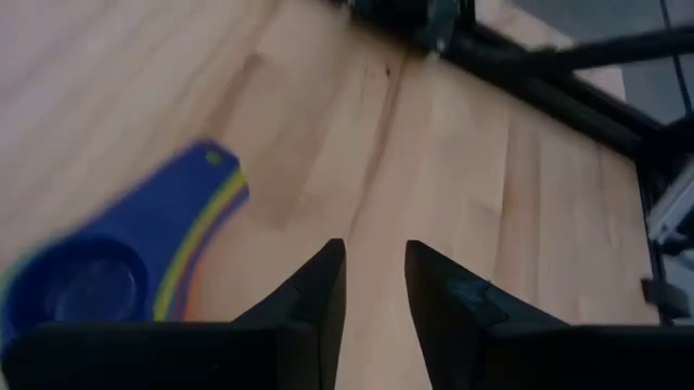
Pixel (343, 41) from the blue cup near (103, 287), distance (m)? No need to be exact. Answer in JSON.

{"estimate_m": 0.31}

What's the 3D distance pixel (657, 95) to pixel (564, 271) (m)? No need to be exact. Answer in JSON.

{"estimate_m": 0.35}

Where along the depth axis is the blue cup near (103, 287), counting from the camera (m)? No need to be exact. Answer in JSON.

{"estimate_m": 0.16}

